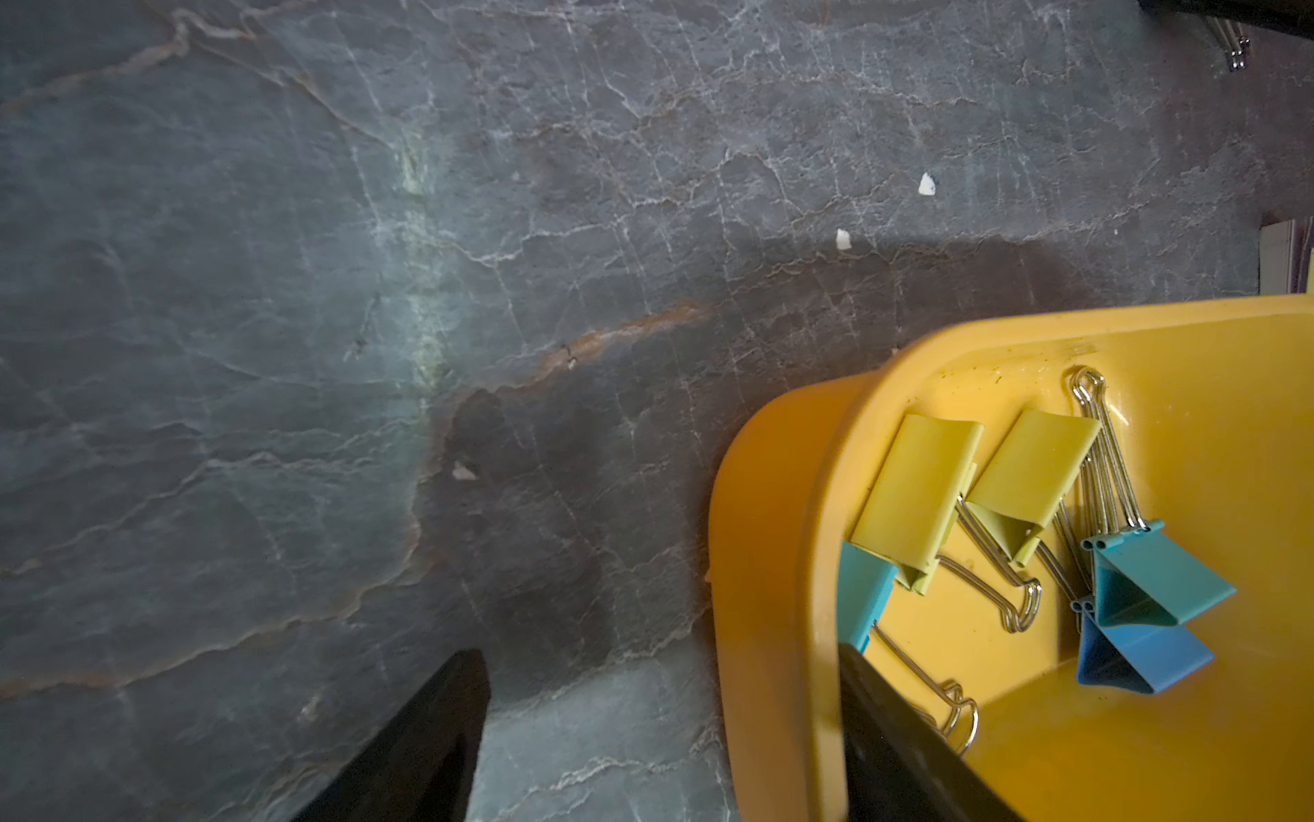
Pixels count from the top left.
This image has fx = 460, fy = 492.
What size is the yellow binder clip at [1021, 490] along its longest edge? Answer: 5.2 cm
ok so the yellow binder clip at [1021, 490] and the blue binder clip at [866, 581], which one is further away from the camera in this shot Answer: the yellow binder clip
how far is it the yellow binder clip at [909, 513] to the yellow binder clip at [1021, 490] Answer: 5.8 cm
